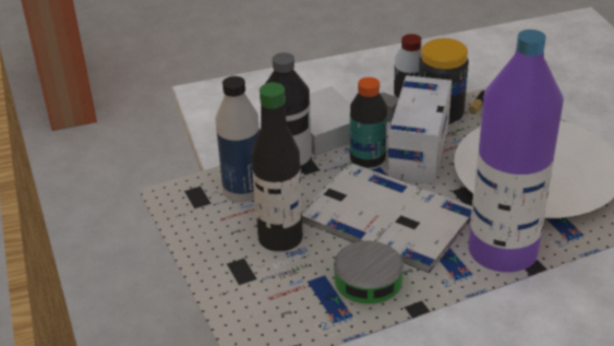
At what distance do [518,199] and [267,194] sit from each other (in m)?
0.303

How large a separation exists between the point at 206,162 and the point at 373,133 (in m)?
0.250

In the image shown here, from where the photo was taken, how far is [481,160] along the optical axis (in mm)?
1176

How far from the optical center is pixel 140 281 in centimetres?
240.5

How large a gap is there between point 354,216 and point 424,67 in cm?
27.2

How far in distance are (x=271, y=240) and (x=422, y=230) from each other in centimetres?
19.8

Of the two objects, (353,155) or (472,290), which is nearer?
(472,290)

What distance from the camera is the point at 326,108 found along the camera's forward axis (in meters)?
1.475

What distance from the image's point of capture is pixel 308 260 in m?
1.270

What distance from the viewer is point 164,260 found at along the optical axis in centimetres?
246.2

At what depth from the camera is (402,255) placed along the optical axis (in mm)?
1254

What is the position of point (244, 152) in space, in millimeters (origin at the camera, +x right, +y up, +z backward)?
(-83, 28, -1315)

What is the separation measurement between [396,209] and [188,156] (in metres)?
1.547

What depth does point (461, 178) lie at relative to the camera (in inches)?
53.59

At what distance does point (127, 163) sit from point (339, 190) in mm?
1529

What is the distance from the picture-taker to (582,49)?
1658mm

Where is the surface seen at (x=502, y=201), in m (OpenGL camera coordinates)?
(0.231, -0.034, -1.178)

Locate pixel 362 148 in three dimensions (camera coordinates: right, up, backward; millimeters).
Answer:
(78, 34, -1401)

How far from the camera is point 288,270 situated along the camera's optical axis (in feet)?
4.123
